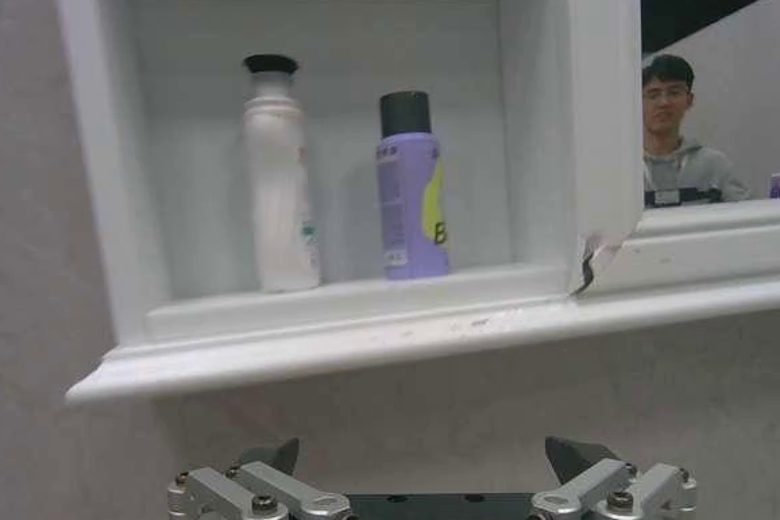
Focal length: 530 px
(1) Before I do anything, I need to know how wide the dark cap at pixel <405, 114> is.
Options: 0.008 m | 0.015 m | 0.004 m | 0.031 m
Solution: 0.031 m
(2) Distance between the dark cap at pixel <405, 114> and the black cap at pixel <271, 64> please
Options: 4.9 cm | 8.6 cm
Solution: 8.6 cm
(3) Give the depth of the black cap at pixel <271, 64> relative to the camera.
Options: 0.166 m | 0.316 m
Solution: 0.316 m
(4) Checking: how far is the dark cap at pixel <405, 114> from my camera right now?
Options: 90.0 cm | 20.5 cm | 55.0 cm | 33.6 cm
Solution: 33.6 cm
